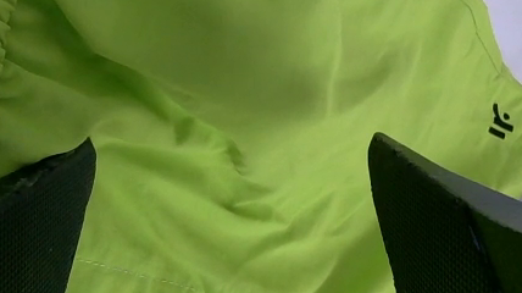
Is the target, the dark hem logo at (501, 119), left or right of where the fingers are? For the dark hem logo at (501, 119), it's right.
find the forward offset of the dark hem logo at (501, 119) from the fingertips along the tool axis Around 16.1 cm to go.
